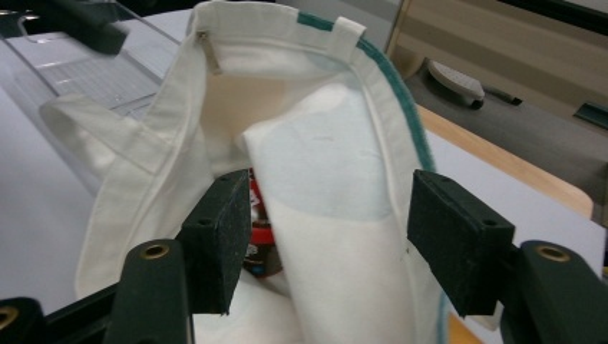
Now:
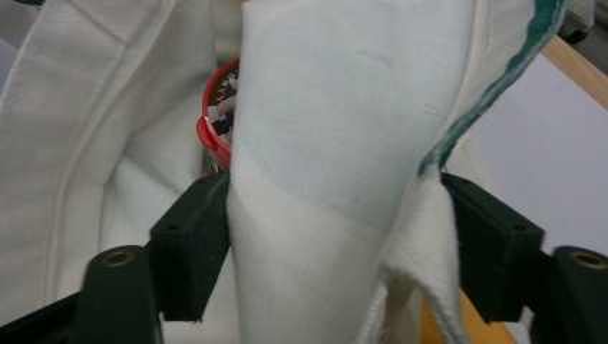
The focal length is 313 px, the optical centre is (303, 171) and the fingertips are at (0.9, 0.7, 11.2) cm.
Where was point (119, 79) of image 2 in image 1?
[150, 195]
